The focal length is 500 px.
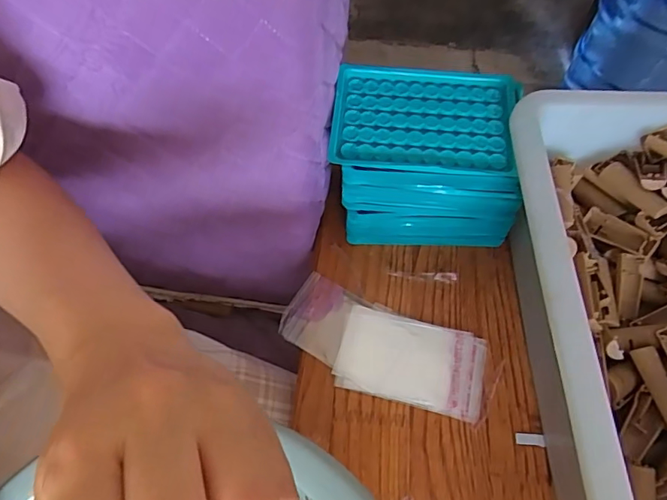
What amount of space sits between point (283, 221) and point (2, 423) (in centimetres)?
22.6

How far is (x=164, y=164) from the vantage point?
36.4cm

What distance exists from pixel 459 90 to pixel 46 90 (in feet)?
0.926

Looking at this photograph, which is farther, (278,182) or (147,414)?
(278,182)

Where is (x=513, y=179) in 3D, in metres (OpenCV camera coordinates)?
(0.120, -0.047, 0.333)

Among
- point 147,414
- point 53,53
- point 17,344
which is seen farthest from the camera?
point 17,344

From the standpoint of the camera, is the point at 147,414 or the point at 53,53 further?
the point at 53,53

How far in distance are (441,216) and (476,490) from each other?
193 mm

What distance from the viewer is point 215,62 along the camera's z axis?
0.962ft

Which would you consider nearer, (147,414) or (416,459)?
(147,414)

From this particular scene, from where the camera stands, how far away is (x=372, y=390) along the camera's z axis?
367 millimetres

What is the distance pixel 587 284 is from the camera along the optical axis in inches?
12.90

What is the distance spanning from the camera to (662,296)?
0.338m

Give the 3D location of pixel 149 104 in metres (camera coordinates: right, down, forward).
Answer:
(-0.119, -0.094, 0.324)

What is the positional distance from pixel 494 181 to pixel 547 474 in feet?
0.662

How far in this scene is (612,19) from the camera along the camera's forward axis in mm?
961

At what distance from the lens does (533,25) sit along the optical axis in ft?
4.042

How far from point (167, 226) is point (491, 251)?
0.270 meters

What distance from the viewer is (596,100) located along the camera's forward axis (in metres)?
0.341

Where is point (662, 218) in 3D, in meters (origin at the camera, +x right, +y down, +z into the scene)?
(0.218, -0.021, 0.331)

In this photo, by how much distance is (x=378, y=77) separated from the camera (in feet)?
1.229

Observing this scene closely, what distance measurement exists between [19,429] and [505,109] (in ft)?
1.265

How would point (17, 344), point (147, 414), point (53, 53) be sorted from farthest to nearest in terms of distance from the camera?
1. point (17, 344)
2. point (53, 53)
3. point (147, 414)
